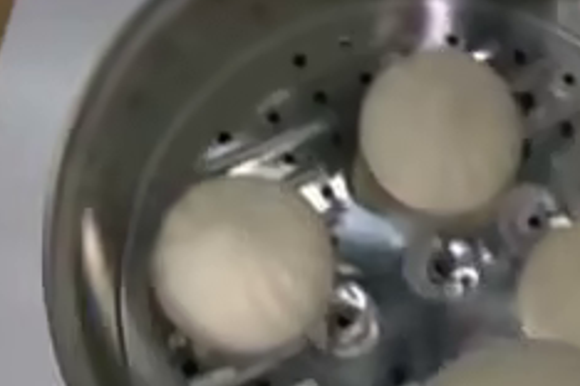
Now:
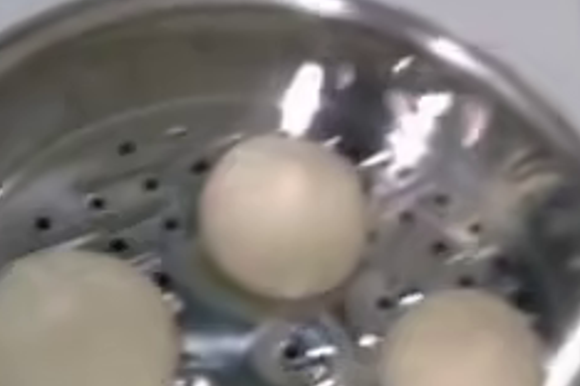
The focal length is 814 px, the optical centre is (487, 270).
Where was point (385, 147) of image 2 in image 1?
[550, 51]
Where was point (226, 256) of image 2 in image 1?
[383, 172]
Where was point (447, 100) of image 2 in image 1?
out of view
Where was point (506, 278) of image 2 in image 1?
out of view
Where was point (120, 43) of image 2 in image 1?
out of view
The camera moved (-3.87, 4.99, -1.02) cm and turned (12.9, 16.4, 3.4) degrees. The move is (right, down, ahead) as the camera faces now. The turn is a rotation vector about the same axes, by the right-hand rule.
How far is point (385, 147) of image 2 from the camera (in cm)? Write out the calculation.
Same point in image 1: (550, 51)
Lens distortion: small
Without the rotation = (550, 51) rotated by (-12.9, -16.4, -3.4) degrees = (308, 242)
Disparity in y = 242 - 147 = 95 px
Pixels from centre = 242 - 270 = -28 px
Depth = (focal length * move down - pixels from centre * move ahead) / disparity = (814 * 4.99 - (-28) * (-1.02)) / 95 = (4061.86 - 28.56) / 95 = 4033.3 / 95 = 42.5 cm
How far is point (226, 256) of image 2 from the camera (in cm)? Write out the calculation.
Same point in image 1: (383, 172)
Lens distortion: small
Without the rotation = (383, 172) rotated by (-12.9, -16.4, -3.4) degrees = (129, 371)
Disparity in y = 371 - 256 = 115 px
Pixels from centre = 371 - 270 = 101 px
Depth = (focal length * move down - pixels from centre * move ahead) / disparity = (814 * 4.99 - 101 * (-1.02)) / 115 = (4061.86 - (-103.02)) / 115 = 4164.88 / 115 = 36.2 cm
